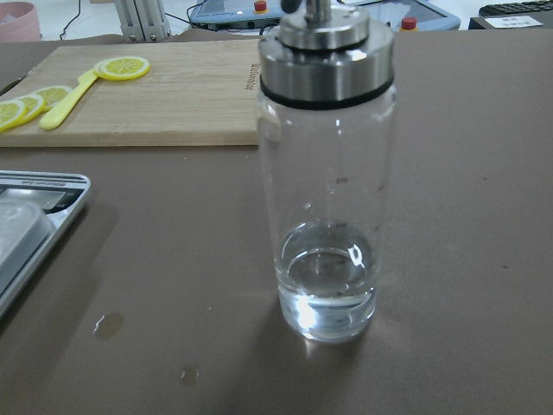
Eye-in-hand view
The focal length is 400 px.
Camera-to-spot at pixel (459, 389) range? About 21.2 centimeters.
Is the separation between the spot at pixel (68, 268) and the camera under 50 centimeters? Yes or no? Yes.
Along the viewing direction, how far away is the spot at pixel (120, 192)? About 35.5 centimeters.
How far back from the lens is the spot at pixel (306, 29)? About 13.5 centimeters.
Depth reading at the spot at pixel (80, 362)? About 23.9 centimeters.
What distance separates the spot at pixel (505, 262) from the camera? About 27.1 centimeters.
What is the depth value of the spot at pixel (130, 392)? About 22.3 centimeters.
